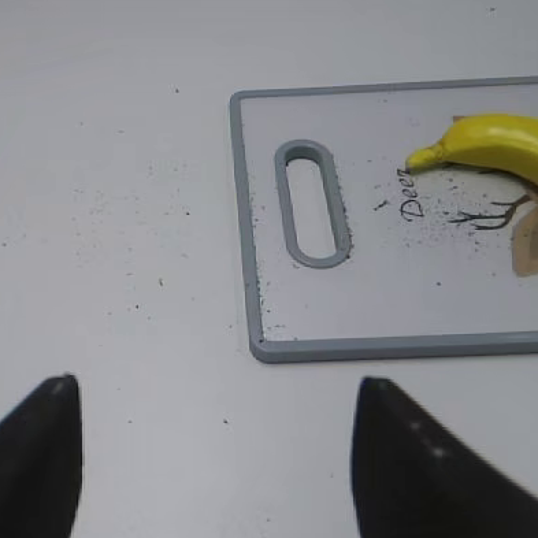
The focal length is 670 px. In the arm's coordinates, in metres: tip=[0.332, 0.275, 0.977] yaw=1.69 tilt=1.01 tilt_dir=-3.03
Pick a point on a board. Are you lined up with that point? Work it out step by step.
Board: at (379, 284)
Spot straight below the gripper: below the picture
Gap right in the picture ≈ 0.102 m
Gap up in the picture ≈ 0.175 m
Picture right, in the arm's axes = (cos(yaw), sin(yaw)) = (cos(1.69), sin(1.69)) = (-0.119, 0.993)
Picture up, in the arm's axes = (-sin(yaw), cos(yaw)) = (-0.993, -0.119)
Move = gap right × picture right + gap up × picture up = 0.102 × (-0.119, 0.993) + 0.175 × (-0.993, -0.119) = (-0.186, 0.080) m
New position = tip + move = (0.332, 0.275) + (-0.186, 0.080) = (0.146, 0.355) m
Distance to move = √((-0.186)² + 0.080²) = 0.202 m
Lined up (within 0.02 m)? 0.202 ≥ 0.02, so no
